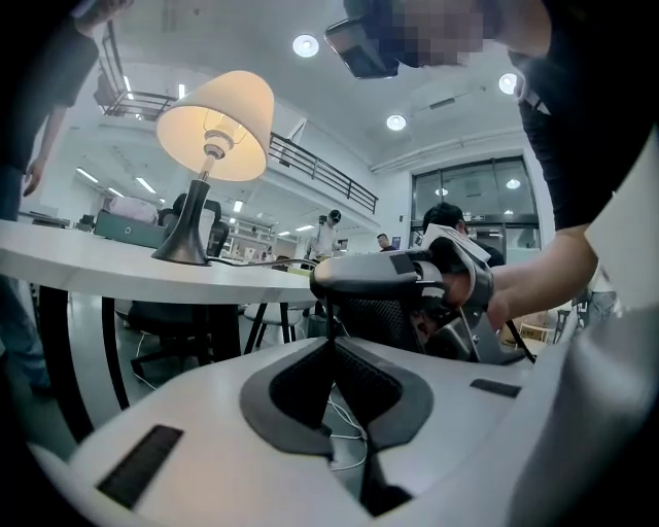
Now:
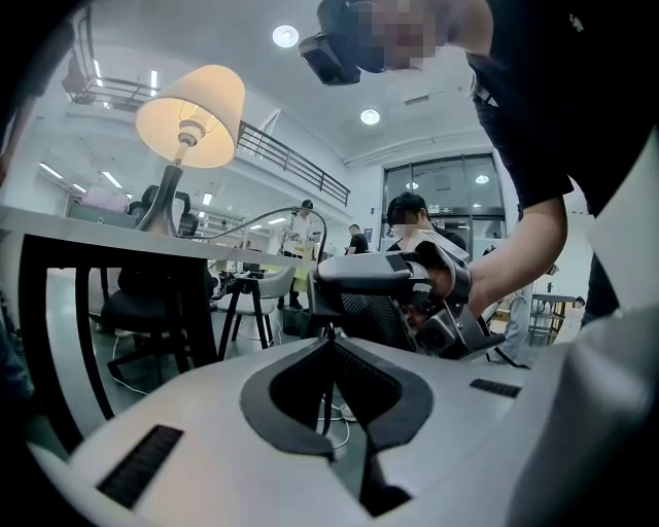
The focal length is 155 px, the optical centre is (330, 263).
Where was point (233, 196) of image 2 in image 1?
[262, 203]
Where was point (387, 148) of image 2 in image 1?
[415, 154]
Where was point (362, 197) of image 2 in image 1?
[391, 204]
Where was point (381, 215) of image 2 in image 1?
[410, 223]
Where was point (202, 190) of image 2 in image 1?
[233, 198]
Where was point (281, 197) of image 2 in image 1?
[309, 205]
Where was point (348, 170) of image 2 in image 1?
[375, 177]
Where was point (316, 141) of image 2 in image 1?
[343, 149]
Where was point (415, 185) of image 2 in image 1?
[445, 192]
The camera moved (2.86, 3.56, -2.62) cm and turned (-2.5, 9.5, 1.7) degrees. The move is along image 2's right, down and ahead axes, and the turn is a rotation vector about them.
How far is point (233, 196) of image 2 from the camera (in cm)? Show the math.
In image 1: (262, 203)
Lens distortion: too large to triangulate
Depth by eye ≈ 342.4 cm
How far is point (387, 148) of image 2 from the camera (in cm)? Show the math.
In image 1: (415, 154)
Lens distortion: too large to triangulate
Depth by eye ≈ 393.8 cm
